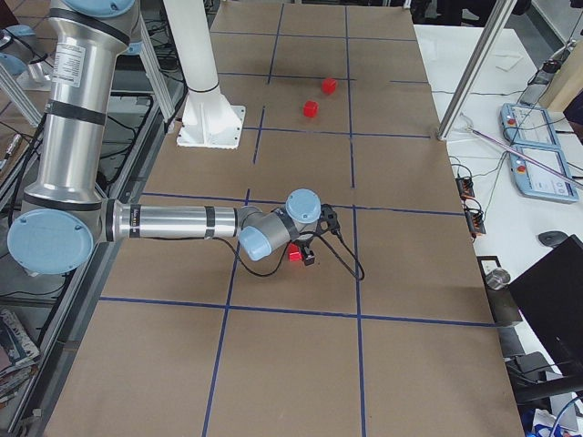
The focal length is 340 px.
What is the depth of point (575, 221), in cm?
132.7
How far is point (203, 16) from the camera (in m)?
1.080
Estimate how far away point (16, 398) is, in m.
1.512
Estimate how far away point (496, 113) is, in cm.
170.6
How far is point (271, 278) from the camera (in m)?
1.077
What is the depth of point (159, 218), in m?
0.753
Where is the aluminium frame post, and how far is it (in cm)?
(500, 15), 101.8 cm
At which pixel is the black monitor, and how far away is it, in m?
(549, 295), 0.857 m
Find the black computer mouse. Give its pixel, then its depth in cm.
(552, 238), 125.8 cm
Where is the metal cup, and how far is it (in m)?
(497, 279), 1.087 m
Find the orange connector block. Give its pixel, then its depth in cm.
(465, 183), 138.7 cm
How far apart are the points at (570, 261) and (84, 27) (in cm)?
107.4
